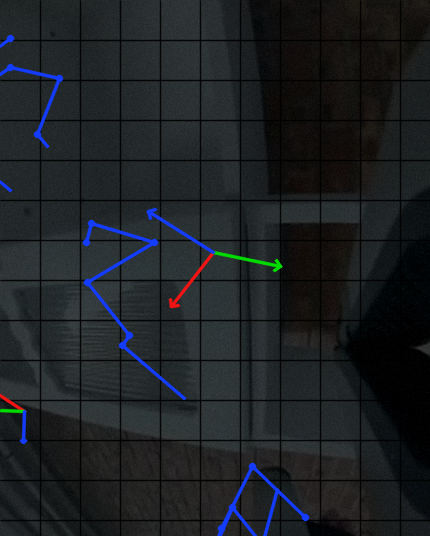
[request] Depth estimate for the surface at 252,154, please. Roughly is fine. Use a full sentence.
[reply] The distance between the camera and the surface at 252,154 comes out to 33 centimetres.
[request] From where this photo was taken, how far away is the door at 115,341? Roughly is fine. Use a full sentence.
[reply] The photo places the door at 115,341 at a depth of 32 centimetres.
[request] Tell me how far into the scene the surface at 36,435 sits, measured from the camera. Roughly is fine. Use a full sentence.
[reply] The range from the camera to the surface at 36,435 is 110 centimetres.
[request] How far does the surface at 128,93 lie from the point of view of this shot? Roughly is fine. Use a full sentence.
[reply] The camera is separated from the surface at 128,93 by 49 centimetres.
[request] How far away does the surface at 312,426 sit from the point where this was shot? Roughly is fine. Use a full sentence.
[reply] Measured from the camera, the surface at 312,426 is 32 centimetres away.
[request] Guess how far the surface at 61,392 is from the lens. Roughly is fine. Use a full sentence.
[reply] The depth of the surface at 61,392 is 38 centimetres.
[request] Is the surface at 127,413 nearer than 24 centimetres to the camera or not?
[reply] No.
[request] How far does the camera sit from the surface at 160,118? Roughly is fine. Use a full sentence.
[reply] From where the picture was taken, the surface at 160,118 is about 49 centimetres away.
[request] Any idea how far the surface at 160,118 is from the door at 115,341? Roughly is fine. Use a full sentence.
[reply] Going straight from the surface at 160,118 to the door at 115,341 covers 39 centimetres.
